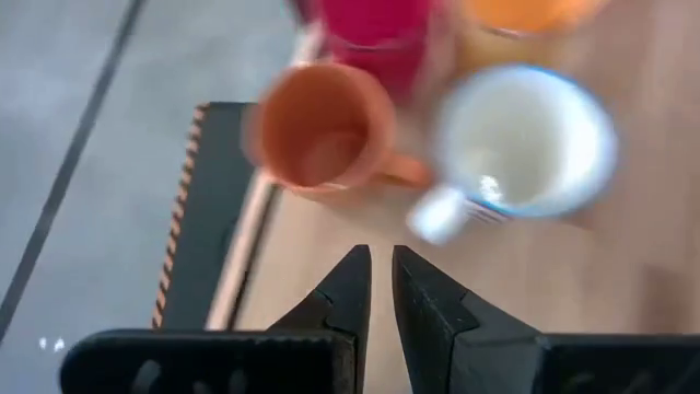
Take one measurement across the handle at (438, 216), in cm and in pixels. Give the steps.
Physical span ≈ 3.4 cm
Edge pixels: (421, 237), (459, 191)
Apparent span = √((459 - 421)² + (237 - 191)²) = 60 px
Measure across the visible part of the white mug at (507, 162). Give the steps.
Physical span ≈ 8.3 cm
Edge pixels: (485, 70), (521, 217)
Apparent span = √((521 - 485)² + (217 - 70)²) = 151 px
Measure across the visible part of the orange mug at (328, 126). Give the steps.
Physical span ≈ 9.2 cm
Edge pixels: (250, 130), (395, 124)
Apparent span = √((395 - 250)² + (130 - 124)²) = 145 px
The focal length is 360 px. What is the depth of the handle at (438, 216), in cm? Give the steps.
Depth = focal length · physical span / apparent span = 360 · 3.4 / 60 = 20.4 cm
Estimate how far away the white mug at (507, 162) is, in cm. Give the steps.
Depth = focal length · physical span / apparent span = 360 · 8.3 / 151 = 19.8 cm
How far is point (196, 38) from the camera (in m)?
1.47
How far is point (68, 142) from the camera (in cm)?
146.4
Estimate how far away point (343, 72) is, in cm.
22.0
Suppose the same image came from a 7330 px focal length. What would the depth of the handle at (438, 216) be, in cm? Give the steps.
Depth = focal length · physical span / apparent span = 7330 · 3.4 / 60 = 415.4 cm
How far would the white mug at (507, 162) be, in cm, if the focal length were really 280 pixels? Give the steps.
Depth = focal length · physical span / apparent span = 280 · 8.3 / 151 = 15.4 cm
